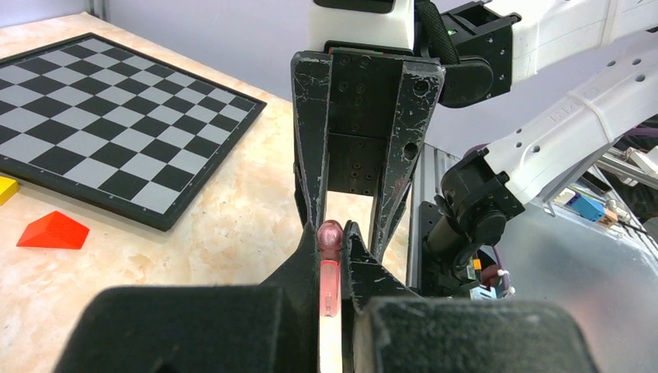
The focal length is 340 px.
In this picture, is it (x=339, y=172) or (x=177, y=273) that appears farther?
(x=177, y=273)

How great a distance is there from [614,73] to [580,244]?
429 mm

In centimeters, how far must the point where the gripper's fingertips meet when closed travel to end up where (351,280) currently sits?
6.5

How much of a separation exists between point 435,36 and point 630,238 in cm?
78.7

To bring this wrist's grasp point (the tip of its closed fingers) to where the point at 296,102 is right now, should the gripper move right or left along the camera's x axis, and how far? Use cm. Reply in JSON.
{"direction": "left", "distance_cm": 2.0}

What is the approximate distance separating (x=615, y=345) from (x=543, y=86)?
0.431 m

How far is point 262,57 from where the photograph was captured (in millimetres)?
687

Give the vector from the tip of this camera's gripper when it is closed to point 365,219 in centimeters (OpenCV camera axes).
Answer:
(4.4, 2.8, 33.3)

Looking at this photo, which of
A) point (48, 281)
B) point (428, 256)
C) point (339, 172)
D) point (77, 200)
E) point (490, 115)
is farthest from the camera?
point (490, 115)

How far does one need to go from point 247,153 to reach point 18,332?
0.314m

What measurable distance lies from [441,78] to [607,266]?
656mm

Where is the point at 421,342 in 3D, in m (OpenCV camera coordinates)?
(0.008, 0.015, 0.032)

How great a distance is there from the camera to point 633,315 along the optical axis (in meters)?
0.524

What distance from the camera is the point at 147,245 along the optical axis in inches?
13.27

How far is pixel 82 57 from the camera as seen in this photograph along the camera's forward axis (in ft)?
1.633

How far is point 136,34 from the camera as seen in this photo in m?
0.714

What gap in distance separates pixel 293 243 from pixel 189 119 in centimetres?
23.9

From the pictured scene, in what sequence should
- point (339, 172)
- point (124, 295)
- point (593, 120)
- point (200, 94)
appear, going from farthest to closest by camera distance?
point (200, 94) > point (593, 120) > point (339, 172) > point (124, 295)

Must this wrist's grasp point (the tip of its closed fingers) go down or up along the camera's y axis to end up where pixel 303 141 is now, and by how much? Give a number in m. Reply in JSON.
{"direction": "up", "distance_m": 0.044}

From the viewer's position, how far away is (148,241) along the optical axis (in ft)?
1.120

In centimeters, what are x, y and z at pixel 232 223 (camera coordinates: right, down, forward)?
(-12.0, 4.3, 39.5)

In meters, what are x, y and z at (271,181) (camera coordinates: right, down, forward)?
(-0.089, -0.007, 0.472)

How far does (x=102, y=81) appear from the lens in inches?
18.66

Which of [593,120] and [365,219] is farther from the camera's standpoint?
[365,219]

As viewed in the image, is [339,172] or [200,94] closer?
[339,172]

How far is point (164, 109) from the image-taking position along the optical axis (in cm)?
47.3

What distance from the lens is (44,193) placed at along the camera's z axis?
1.117 feet
